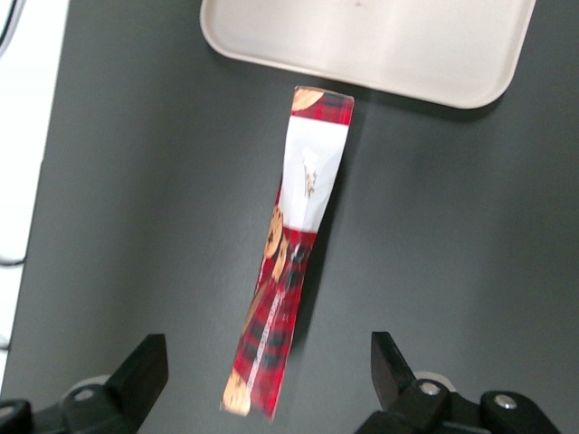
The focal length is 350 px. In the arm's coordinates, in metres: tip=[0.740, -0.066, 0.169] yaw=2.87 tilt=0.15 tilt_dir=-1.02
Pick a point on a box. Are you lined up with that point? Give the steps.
Box: pixel (294, 244)
Where the gripper would land: (283, 296)
Gap right in the picture: about 0.007 m
Gap up in the picture: about 0.034 m
Picture right, in the arm's axes = (cos(yaw), sin(yaw)) = (cos(2.87), sin(2.87)) = (-0.963, 0.268)
Picture up, in the arm's axes = (-sin(yaw), cos(yaw)) = (-0.268, -0.963)
Move = gap right * picture right + gap up * picture up = 0.007 * (-0.963, 0.268) + 0.034 * (-0.268, -0.963) = (-0.016, -0.031) m
Goal = tip + move = (0.740, -0.066) + (-0.016, -0.031) = (0.724, -0.097) m
Distance to move = sqrt((-0.016)^2 + (-0.031)^2) = 0.035 m
Lined up (within 0.02 m)? 0.035 >= 0.02, so no
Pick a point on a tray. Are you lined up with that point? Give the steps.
Tray: pixel (380, 45)
Where the gripper would land: (283, 296)
Gap right in the picture: about 0.072 m
Gap up in the picture: about 0.191 m
Picture right, in the arm's axes = (cos(yaw), sin(yaw)) = (cos(2.87), sin(2.87)) = (-0.963, 0.268)
Picture up, in the arm's axes = (-sin(yaw), cos(yaw)) = (-0.268, -0.963)
Move = gap right * picture right + gap up * picture up = 0.072 * (-0.963, 0.268) + 0.191 * (-0.268, -0.963) = (-0.121, -0.165) m
Goal = tip + move = (0.740, -0.066) + (-0.121, -0.165) = (0.619, -0.231) m
Distance to move = sqrt((-0.121)^2 + (-0.165)^2) = 0.205 m
Lined up (within 0.02 m)? 0.205 >= 0.02, so no
